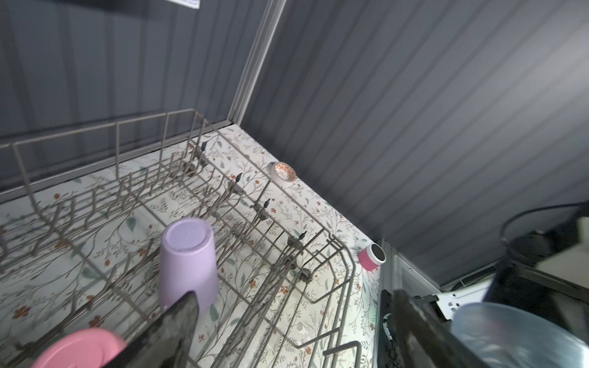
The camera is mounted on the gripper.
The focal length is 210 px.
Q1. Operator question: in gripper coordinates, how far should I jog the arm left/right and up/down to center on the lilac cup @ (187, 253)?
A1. Left: 0.127 metres, then down: 0.094 metres.

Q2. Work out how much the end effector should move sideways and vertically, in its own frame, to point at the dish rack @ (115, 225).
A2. Left: 0.327 metres, then down: 0.146 metres.

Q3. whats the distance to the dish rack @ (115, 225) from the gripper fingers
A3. 0.437 metres.

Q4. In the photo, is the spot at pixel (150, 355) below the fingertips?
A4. Yes.

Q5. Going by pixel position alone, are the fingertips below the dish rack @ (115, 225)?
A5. Yes.

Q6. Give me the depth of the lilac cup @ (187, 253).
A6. 0.248 metres.

